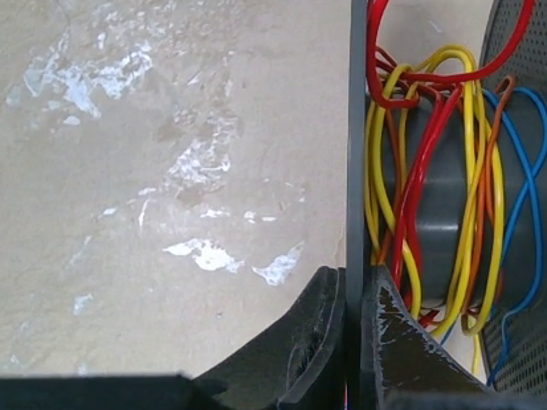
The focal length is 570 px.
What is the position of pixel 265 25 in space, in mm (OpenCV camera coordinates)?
(-4, -99, 318)

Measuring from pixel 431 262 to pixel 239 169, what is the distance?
16.6cm

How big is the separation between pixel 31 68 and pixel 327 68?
15.9 cm

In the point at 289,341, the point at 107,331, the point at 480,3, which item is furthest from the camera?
the point at 107,331

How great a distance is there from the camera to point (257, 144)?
1.051 ft

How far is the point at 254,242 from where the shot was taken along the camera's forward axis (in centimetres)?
32.2

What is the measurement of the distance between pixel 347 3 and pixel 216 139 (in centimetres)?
10.5

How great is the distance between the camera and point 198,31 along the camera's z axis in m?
0.32

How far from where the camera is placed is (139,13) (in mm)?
326

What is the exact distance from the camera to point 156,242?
32.8cm

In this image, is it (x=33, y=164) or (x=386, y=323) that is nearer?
(x=386, y=323)

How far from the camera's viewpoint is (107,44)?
328 mm

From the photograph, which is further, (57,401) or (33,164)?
(33,164)

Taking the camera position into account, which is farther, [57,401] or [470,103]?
[470,103]

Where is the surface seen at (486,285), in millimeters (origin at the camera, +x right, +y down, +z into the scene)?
(67, 25, 171)

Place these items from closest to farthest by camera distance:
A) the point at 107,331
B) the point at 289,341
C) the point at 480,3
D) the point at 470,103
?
the point at 289,341 → the point at 470,103 → the point at 480,3 → the point at 107,331

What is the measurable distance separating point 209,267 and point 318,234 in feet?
0.20

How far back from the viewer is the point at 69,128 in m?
0.33

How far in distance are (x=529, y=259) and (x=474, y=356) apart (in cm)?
14.8

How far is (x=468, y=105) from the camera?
168 mm

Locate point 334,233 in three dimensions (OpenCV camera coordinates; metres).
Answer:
(0.035, 0.016, 0.317)

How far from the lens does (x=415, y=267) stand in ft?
0.55

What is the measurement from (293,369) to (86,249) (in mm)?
268
